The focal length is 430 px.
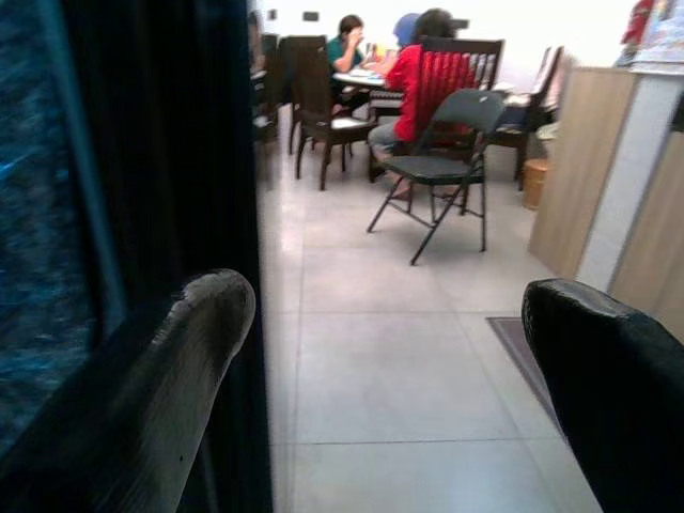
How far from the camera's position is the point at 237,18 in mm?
189

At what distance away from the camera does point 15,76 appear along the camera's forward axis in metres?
0.153

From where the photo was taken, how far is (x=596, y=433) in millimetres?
77

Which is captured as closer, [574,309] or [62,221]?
[574,309]

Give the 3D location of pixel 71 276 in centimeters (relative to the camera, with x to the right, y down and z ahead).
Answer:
(-12.1, 0.8, 18.8)

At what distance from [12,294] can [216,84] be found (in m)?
0.125

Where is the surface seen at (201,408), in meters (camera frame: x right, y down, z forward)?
(-0.026, 0.027, 0.078)

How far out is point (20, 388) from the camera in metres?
0.186

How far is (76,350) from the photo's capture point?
0.644 feet

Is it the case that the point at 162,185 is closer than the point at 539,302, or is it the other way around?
the point at 539,302

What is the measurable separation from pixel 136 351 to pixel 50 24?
14.9 cm

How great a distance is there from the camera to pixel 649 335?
68mm

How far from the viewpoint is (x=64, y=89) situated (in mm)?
161

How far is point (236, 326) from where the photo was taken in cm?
9.8

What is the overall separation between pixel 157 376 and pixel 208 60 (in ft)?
0.547

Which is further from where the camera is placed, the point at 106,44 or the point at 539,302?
the point at 106,44

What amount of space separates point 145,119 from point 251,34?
6.5 centimetres

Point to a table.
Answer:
(357, 80)
